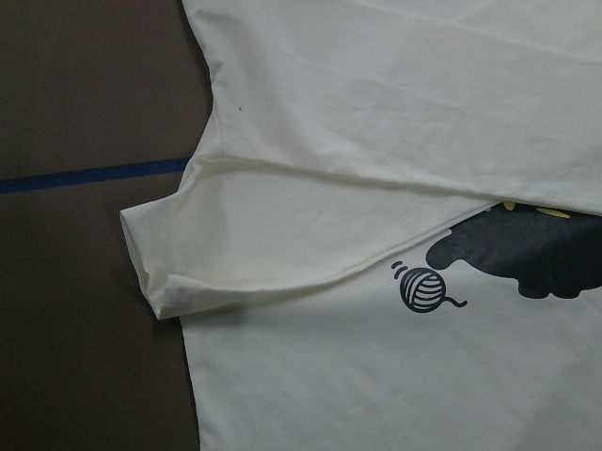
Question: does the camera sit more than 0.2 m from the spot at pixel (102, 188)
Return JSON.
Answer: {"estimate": true}

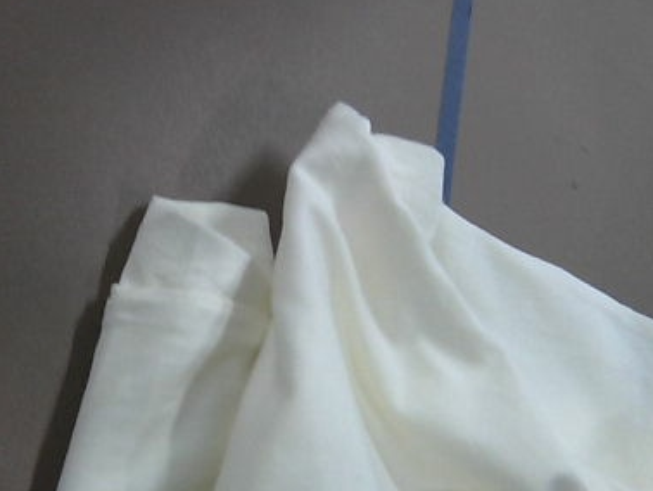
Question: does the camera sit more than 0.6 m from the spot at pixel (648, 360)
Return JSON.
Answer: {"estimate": false}

